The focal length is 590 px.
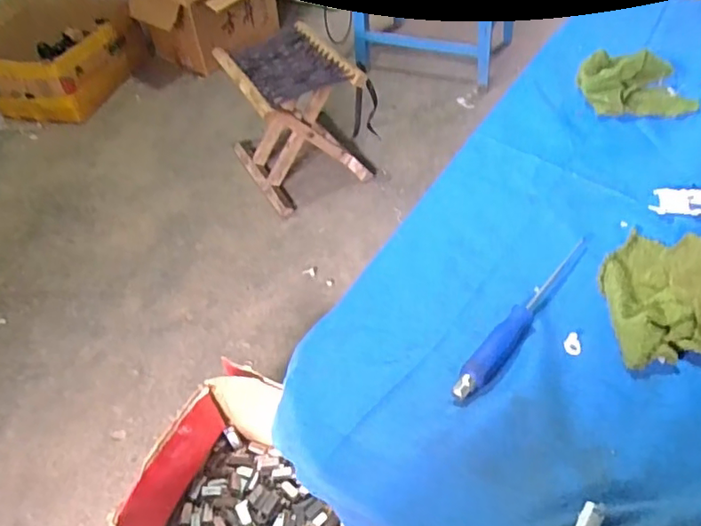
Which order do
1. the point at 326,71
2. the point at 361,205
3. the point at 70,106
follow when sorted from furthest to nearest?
the point at 70,106, the point at 361,205, the point at 326,71

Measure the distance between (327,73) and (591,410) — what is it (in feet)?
3.633

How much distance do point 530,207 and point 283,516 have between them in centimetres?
68.0

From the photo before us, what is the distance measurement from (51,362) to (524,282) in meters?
1.094

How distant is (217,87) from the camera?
1.864m

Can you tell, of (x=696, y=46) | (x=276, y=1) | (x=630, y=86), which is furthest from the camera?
(x=276, y=1)

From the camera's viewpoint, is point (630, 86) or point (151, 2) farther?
point (151, 2)

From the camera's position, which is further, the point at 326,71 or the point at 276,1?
the point at 276,1

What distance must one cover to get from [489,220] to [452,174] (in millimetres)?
72

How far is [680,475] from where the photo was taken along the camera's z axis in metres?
0.368

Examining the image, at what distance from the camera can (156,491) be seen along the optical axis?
2.959 ft

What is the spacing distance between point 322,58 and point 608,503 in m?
1.214

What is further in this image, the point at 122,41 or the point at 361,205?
the point at 122,41

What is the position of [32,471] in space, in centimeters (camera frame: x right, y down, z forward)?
(-57.9, 37.9, 106.5)

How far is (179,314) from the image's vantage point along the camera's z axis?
1.284m

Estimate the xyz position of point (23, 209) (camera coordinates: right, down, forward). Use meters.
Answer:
(-0.877, -0.144, 1.571)

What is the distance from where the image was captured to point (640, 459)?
378 millimetres

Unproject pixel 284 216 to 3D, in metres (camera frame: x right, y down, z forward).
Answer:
(-0.164, -0.117, 1.463)

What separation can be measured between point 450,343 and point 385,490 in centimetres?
12.2

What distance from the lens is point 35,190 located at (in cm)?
160.3

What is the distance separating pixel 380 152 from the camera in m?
1.605

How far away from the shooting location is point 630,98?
625 mm

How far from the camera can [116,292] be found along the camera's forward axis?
4.382 ft
